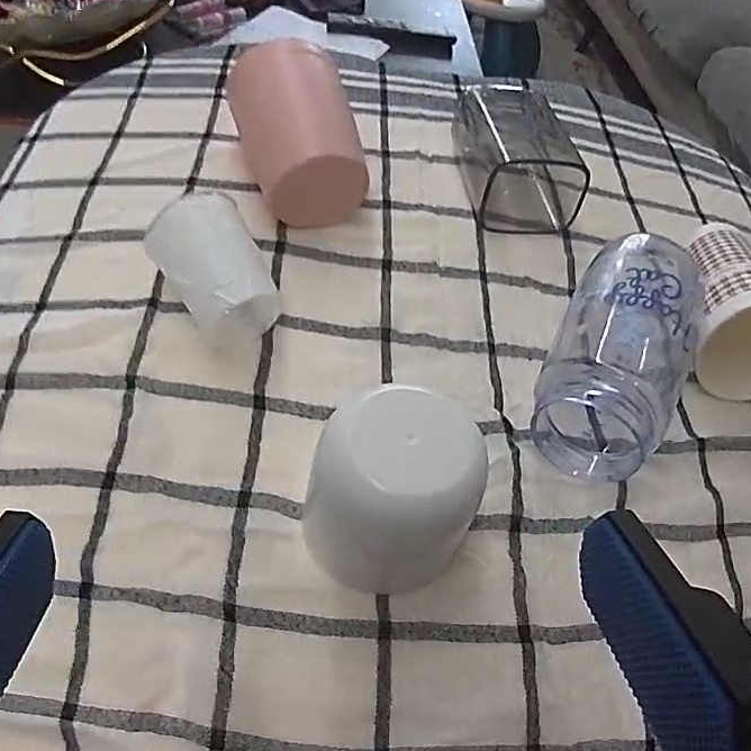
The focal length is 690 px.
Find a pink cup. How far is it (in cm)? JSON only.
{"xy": [298, 134], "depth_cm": 36.6}
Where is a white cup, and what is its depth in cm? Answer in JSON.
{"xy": [396, 490], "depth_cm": 22.5}
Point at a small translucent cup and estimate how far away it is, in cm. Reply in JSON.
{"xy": [214, 269], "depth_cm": 31.7}
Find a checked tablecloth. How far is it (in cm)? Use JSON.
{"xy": [214, 747], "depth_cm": 21.5}
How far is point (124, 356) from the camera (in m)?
0.327
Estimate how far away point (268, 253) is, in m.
0.384
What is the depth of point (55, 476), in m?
0.281
